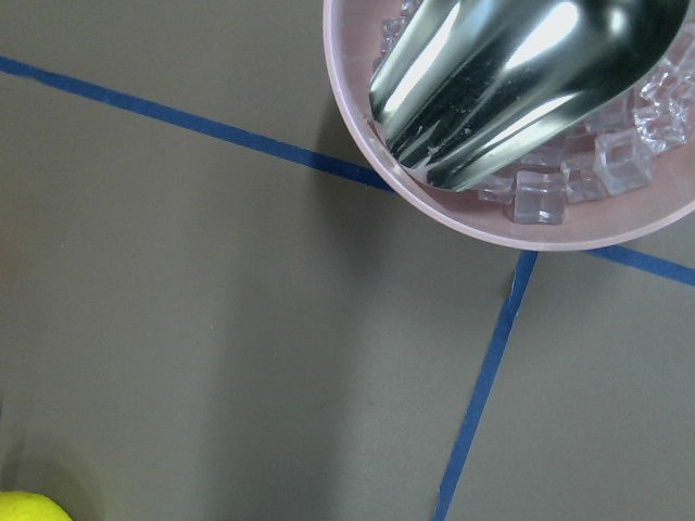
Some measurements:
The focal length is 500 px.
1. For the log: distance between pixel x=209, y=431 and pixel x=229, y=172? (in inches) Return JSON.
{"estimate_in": 6.9}
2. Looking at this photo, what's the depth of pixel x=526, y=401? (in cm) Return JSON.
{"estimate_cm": 32.1}
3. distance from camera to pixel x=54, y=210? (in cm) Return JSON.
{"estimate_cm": 34.3}
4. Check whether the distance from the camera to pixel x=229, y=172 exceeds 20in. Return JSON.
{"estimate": false}
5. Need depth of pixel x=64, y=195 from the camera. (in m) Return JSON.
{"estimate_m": 0.342}
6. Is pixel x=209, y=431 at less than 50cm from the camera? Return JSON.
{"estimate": true}
